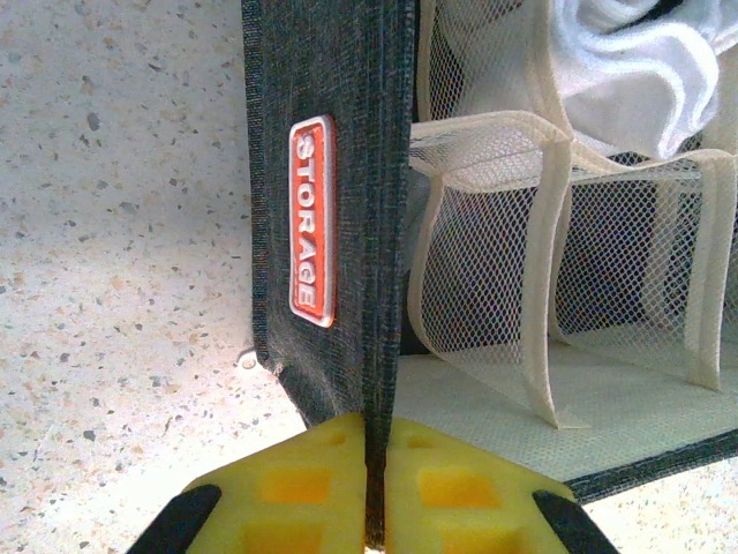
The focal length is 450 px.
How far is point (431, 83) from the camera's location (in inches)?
6.73

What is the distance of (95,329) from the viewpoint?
0.494 feet

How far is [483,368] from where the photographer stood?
0.165m

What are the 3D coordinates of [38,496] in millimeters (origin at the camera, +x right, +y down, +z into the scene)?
(-112, 74, 150)

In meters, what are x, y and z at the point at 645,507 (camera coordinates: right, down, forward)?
(0.171, 0.143, 0.275)

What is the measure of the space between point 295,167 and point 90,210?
79 millimetres

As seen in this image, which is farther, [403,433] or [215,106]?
[215,106]

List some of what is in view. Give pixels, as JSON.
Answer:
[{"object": "white sock", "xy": [623, 59]}]

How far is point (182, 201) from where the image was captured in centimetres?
15.6

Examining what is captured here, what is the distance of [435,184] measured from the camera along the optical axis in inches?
6.82

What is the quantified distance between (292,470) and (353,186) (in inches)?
2.08

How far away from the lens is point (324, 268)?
10.5 cm

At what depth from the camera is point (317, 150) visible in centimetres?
10.3

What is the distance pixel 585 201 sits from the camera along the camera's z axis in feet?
0.667

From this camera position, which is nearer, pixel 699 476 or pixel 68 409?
pixel 68 409

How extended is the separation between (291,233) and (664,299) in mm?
169

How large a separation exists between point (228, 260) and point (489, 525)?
0.132m

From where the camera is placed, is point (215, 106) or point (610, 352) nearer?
point (215, 106)
